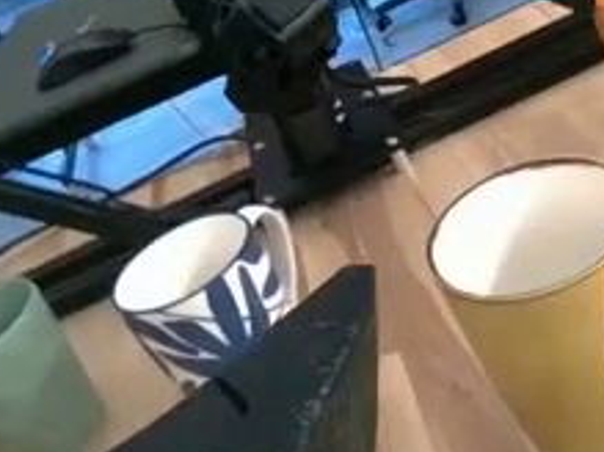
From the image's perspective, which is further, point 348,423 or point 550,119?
point 550,119

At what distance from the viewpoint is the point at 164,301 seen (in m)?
0.49

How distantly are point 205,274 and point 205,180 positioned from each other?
1.159 ft

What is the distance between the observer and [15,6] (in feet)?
11.09

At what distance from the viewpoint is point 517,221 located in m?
0.40

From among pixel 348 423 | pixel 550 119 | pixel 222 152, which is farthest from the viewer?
pixel 222 152

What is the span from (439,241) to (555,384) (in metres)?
0.08

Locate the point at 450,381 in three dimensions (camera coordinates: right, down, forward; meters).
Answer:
(0.083, 0.084, 0.492)

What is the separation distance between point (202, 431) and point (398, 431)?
42.8 centimetres

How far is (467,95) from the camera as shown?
732mm

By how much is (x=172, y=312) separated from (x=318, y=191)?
0.27 metres

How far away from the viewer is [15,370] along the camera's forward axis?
21.87 inches

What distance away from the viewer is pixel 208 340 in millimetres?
485

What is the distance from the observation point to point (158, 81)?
1025mm

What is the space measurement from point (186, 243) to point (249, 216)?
40mm

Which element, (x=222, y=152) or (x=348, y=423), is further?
(x=222, y=152)

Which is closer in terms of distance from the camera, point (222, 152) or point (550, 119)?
point (550, 119)

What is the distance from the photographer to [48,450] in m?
0.58

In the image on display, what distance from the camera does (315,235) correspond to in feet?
2.23

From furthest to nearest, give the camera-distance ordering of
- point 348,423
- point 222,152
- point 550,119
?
point 222,152 > point 550,119 > point 348,423

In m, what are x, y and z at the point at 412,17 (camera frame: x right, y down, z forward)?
(0.422, -0.787, 3.314)

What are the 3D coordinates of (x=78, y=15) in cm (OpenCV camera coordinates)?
(-31.6, -30.5, 131.5)

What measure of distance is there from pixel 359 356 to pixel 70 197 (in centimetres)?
66.9
